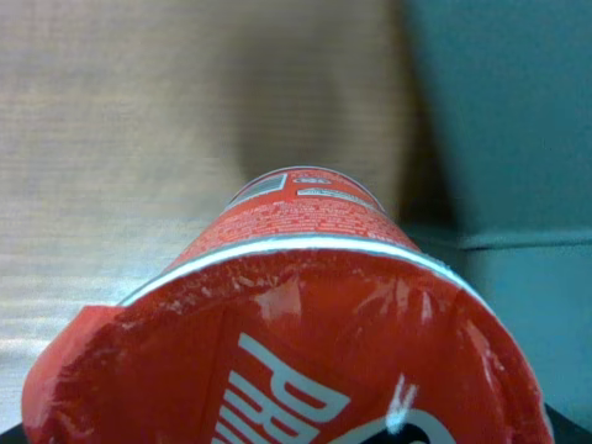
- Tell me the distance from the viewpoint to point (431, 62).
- 19 cm
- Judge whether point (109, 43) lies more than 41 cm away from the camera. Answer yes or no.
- no
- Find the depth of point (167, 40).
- 21 cm
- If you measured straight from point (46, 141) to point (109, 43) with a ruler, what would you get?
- 6 cm
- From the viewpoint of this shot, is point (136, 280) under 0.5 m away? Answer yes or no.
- yes
